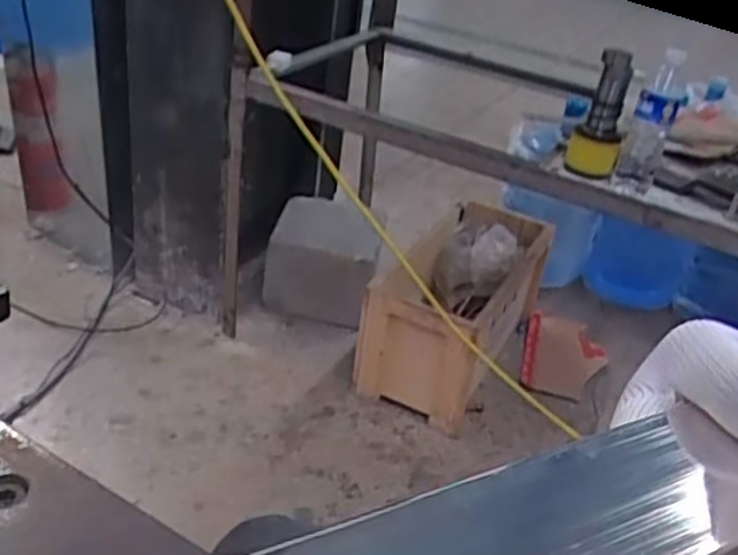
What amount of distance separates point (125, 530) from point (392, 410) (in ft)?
4.909

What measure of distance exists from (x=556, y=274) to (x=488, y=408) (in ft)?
2.130

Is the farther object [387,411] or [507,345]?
[507,345]

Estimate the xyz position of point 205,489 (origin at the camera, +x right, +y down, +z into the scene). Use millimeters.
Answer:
(-301, 390, 1439)

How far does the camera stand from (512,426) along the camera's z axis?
175.7 centimetres

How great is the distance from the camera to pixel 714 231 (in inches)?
50.63

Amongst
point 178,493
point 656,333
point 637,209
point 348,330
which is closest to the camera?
point 637,209

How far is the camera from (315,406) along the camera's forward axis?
172.8 cm

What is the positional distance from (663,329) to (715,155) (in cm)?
96.0

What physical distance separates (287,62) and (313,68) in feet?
0.651

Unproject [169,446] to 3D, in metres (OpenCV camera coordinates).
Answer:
(-0.402, 0.340, 1.574)

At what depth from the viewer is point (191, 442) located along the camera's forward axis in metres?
1.591

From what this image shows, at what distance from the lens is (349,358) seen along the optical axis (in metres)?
1.875

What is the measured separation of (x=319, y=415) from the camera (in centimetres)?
170.2

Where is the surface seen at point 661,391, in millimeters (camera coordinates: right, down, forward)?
(118, 46, 316)

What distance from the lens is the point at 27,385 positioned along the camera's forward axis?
1.710m

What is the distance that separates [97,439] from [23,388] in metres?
0.260

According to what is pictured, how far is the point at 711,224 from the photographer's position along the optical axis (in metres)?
1.287

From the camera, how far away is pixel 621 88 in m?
1.291

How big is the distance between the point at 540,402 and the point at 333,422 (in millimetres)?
490

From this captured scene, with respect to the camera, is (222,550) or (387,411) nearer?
(222,550)

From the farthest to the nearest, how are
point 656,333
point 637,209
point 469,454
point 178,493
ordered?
point 656,333, point 469,454, point 178,493, point 637,209

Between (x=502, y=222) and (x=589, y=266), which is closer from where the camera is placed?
(x=502, y=222)
